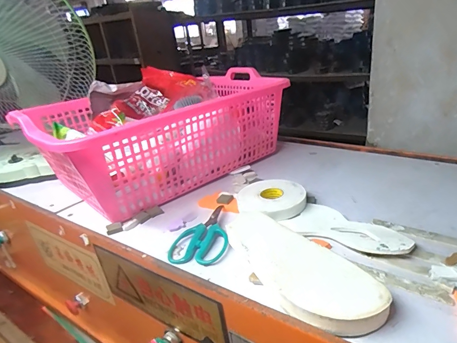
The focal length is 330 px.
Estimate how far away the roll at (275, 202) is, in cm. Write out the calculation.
Endpoints: (235, 198), (307, 198)
Actual size ≈ 12.7 cm
Size in pixels = 307 - 235 = 72 px
Depth = focal length * actual size / size in pixels = 330 * 12.7 / 72 = 58.2 cm
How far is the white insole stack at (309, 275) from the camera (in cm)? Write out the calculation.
Endpoints: (226, 230), (388, 318)
Actual size ≈ 23.4 cm
Size in pixels = sqrt((388 - 226)^2 + (318 - 230)^2) = 184 px
Depth = focal length * actual size / size in pixels = 330 * 23.4 / 184 = 42.0 cm
